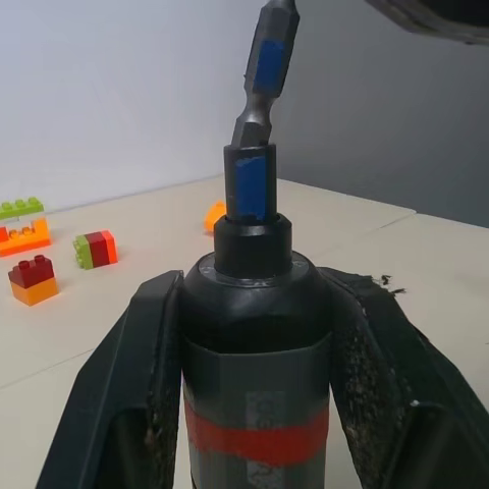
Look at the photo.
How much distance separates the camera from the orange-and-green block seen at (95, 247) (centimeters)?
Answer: 44cm or so.
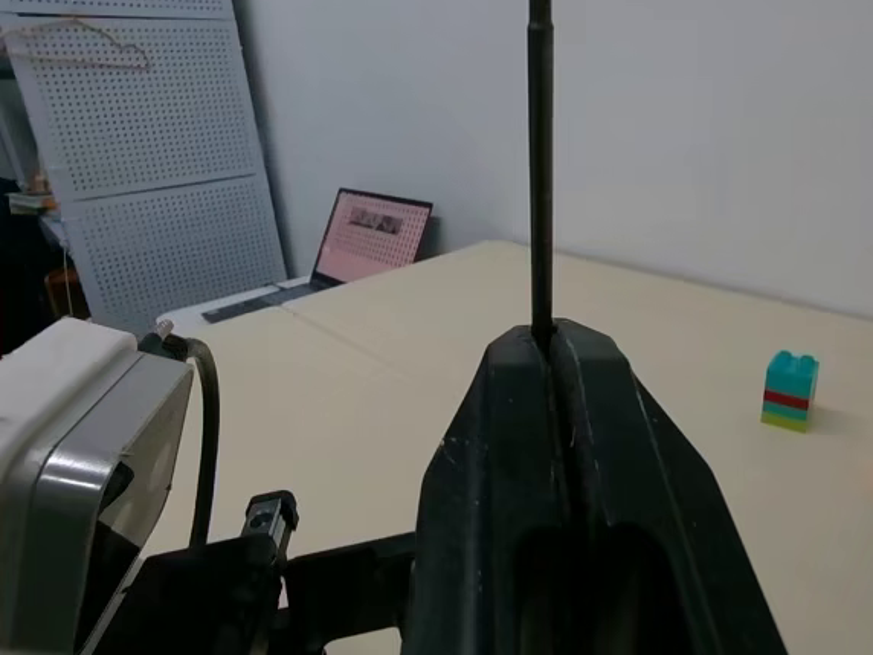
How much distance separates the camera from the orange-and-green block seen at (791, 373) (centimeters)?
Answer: 43cm or so.
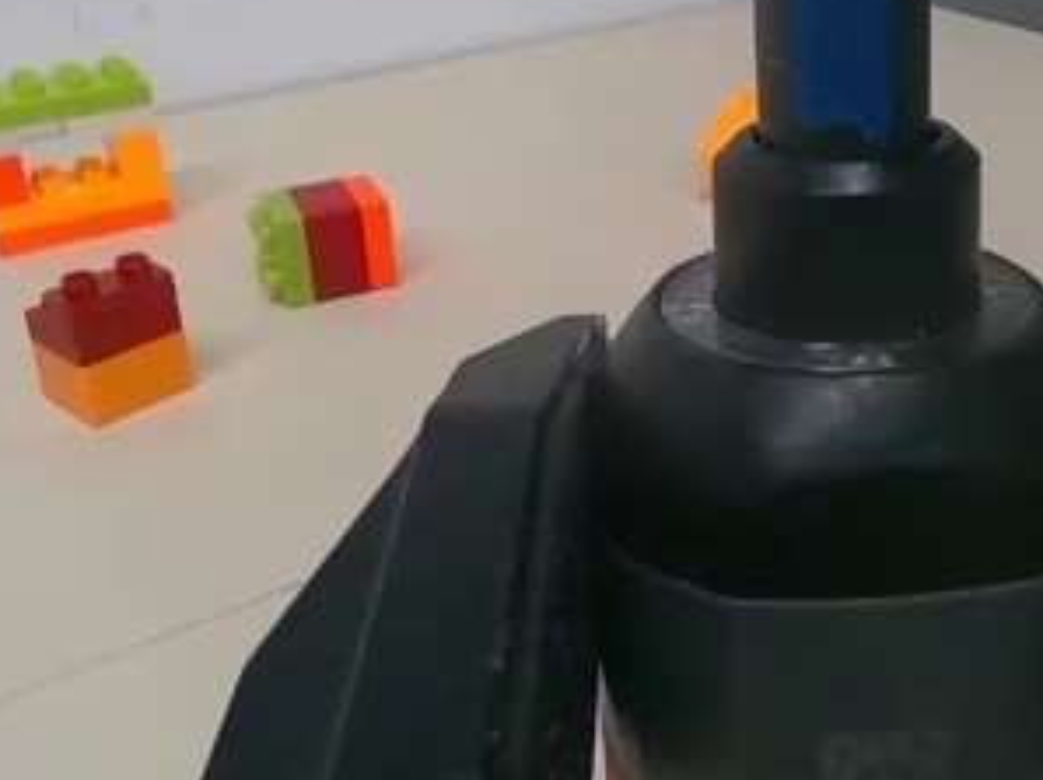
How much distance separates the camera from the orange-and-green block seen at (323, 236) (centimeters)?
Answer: 44cm or so.
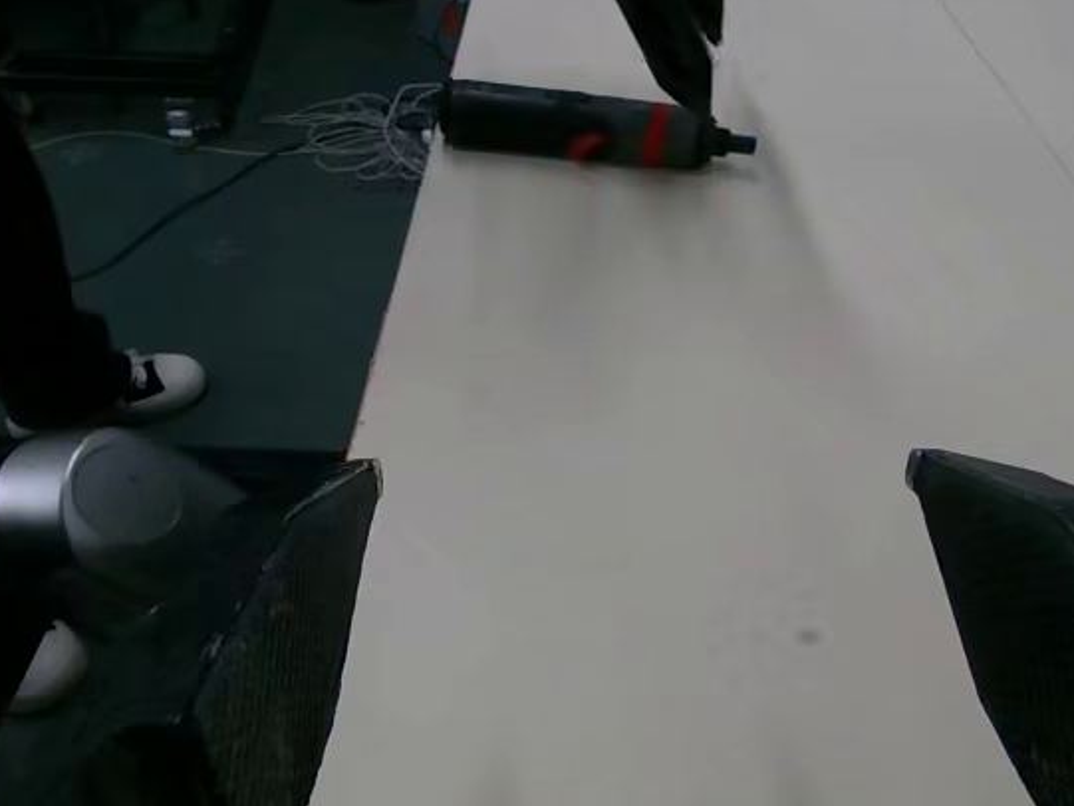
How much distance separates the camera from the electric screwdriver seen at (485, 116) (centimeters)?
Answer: 43cm or so.
